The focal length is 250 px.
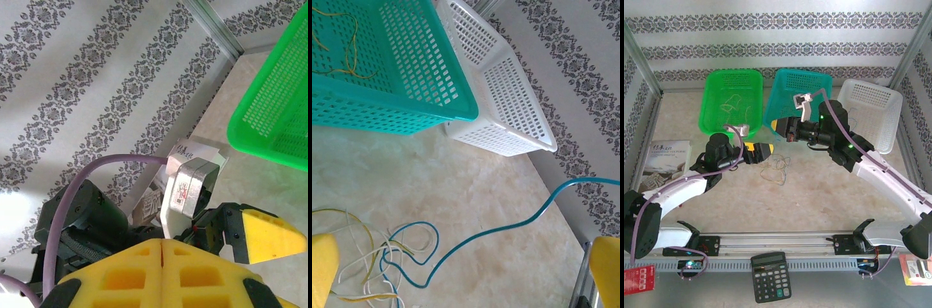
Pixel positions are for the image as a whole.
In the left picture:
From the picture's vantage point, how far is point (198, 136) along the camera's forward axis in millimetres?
713

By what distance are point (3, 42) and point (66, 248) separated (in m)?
0.534

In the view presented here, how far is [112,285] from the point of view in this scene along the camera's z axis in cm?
7.1

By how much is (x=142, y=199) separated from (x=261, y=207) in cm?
32.5

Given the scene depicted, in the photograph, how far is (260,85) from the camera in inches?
19.04

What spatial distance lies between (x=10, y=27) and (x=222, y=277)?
0.673 metres

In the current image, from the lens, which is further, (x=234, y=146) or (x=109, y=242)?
(x=234, y=146)

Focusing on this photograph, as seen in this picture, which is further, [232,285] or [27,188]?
[27,188]

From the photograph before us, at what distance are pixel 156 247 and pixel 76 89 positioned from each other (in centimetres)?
63.1

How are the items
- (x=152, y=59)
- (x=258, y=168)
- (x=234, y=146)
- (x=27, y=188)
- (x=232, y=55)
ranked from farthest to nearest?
(x=232, y=55) > (x=152, y=59) > (x=27, y=188) > (x=258, y=168) > (x=234, y=146)

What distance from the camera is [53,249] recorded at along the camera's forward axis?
185 millimetres

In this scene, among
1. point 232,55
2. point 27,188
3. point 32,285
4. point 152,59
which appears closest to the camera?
point 32,285

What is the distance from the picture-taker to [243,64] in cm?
72.8

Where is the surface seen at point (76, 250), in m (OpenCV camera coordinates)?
(-0.069, 0.087, 0.224)

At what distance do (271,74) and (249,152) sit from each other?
0.611ft

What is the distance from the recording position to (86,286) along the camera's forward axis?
0.060 metres

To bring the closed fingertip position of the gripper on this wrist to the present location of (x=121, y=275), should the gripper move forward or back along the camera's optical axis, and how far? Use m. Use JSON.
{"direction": "back", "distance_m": 0.022}

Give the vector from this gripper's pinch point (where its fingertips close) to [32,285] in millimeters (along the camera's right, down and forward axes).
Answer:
(-129, 102, 169)

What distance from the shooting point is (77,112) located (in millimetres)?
660

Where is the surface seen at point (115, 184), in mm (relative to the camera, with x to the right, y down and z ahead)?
(-115, 90, 751)

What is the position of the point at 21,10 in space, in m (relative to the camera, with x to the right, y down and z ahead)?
(-0.292, -0.318, 0.559)

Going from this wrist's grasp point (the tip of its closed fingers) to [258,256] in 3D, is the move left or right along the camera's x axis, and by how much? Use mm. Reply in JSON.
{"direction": "right", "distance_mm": 105}

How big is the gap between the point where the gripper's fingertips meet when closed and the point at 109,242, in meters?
0.151

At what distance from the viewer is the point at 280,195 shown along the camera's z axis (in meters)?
0.436

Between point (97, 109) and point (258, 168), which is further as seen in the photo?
point (97, 109)

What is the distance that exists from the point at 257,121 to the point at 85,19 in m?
0.475

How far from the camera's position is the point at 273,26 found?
0.647 m
